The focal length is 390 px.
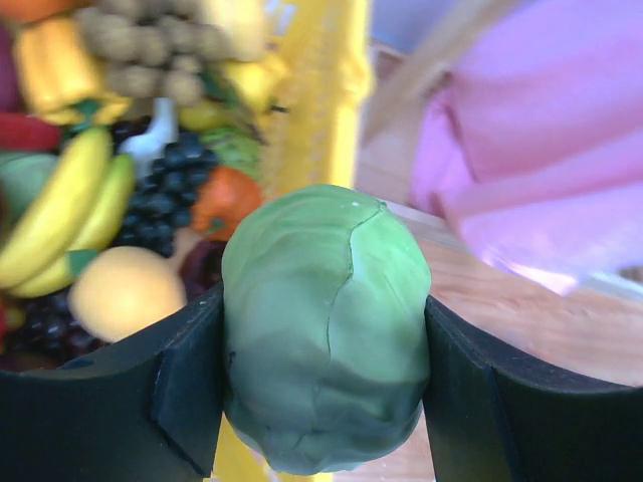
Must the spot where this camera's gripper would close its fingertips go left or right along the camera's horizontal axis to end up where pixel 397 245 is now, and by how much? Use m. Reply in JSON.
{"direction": "right", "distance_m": 0.023}

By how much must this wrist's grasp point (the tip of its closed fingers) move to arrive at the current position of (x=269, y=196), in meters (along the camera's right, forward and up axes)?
(-0.055, 0.232, 0.065)

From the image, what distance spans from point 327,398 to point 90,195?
0.298m

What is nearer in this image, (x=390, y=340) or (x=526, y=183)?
(x=390, y=340)

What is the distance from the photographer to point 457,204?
0.471 meters

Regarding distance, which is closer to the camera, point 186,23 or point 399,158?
point 186,23

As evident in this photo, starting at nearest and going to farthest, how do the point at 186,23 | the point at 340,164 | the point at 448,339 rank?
1. the point at 448,339
2. the point at 340,164
3. the point at 186,23

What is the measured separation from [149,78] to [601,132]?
383 mm

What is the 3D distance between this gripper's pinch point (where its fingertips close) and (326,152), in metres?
0.145

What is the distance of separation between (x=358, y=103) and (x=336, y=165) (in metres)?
0.046

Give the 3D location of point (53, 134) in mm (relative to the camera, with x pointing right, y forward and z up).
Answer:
(-231, 327, 93)

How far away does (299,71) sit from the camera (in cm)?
37.1

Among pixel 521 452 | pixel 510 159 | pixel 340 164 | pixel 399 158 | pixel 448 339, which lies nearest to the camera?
pixel 521 452

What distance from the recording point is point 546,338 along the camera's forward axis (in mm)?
594

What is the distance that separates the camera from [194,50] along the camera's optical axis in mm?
300

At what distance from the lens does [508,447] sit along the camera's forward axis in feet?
0.214

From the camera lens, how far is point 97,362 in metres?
0.072

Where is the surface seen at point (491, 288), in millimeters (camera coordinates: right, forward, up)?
(241, 575, -65)

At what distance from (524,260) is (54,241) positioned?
1.230ft

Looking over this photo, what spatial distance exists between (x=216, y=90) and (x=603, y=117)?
34.4cm

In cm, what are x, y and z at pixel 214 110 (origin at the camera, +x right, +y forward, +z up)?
(-11.4, 39.3, 13.4)

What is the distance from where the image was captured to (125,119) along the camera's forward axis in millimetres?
389

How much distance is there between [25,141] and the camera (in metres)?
0.308

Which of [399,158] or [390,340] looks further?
[399,158]

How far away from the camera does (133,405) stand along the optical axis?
0.214ft

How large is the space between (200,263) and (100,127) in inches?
5.88

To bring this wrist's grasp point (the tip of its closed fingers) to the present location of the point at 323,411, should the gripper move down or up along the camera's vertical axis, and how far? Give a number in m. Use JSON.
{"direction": "down", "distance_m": 0.026}
